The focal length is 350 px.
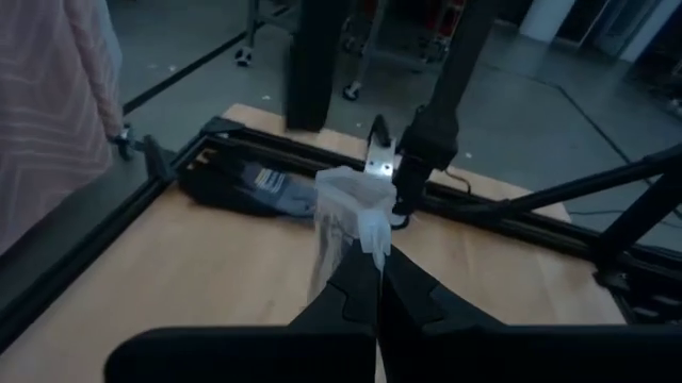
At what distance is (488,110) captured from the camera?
125.22 inches

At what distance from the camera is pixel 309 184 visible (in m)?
0.579

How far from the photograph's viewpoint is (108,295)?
36.8 centimetres

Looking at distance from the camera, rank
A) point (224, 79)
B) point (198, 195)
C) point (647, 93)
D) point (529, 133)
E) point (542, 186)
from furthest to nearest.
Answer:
point (647, 93) → point (529, 133) → point (224, 79) → point (542, 186) → point (198, 195)

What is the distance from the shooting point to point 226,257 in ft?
1.443

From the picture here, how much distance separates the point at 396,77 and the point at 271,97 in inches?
56.87

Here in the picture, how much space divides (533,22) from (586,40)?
3.815ft

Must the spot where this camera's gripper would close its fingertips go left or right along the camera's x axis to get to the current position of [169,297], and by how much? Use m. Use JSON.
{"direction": "left", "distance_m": 0.204}

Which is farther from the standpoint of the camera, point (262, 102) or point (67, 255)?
point (262, 102)

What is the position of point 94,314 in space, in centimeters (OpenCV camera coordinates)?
(-25.5, 12.3, 35.0)

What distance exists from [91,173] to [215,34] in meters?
2.454

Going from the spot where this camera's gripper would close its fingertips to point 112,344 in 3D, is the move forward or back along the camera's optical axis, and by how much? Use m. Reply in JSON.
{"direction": "forward", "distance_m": 0.223}

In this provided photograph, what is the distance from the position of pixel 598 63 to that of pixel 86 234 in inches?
277.35

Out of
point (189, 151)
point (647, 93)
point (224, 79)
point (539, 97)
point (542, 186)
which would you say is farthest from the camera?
point (647, 93)

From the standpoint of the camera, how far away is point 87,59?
106.4 centimetres

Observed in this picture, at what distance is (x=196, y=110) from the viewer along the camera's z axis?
6.929 ft

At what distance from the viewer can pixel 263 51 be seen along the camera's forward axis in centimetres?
307.9

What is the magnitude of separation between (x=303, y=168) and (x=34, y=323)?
39.1 cm

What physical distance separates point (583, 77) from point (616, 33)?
1.365m

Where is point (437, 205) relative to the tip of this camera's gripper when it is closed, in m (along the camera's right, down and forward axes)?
(0.154, 0.001, 0.493)

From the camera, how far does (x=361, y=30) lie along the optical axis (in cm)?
325.5

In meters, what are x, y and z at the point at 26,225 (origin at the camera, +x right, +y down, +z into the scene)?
(-0.959, 0.092, 1.033)

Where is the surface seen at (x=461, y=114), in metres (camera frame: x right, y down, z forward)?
(1.027, -0.695, 2.973)

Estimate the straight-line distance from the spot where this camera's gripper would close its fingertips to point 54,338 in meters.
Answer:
0.376

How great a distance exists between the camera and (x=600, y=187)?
1.691 ft

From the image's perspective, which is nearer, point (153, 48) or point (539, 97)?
point (153, 48)

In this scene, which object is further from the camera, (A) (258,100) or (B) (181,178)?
(A) (258,100)
